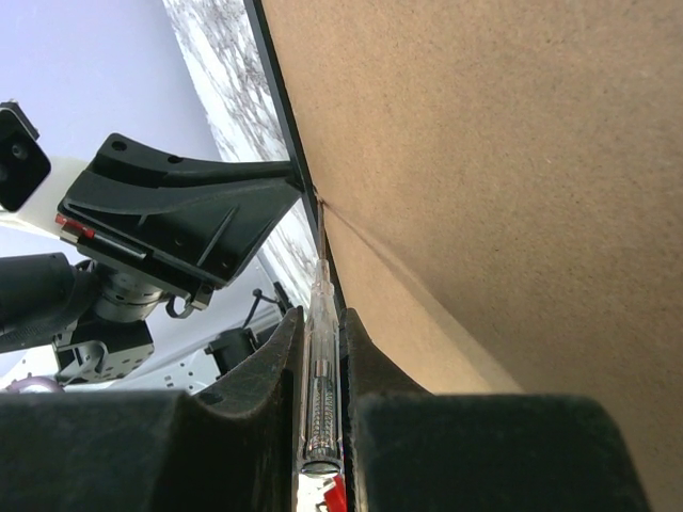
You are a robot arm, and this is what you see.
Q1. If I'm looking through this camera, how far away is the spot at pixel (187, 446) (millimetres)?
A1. 39 mm or so.

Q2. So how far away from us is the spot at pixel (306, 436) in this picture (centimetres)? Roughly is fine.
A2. Around 10 cm.

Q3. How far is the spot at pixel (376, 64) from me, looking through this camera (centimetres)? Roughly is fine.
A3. Roughly 11 cm from the viewpoint.

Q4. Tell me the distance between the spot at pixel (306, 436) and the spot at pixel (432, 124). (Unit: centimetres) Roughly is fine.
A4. Straight line: 8 cm.

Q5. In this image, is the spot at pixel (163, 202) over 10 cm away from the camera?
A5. Yes.

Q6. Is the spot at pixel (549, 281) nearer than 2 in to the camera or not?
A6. No.

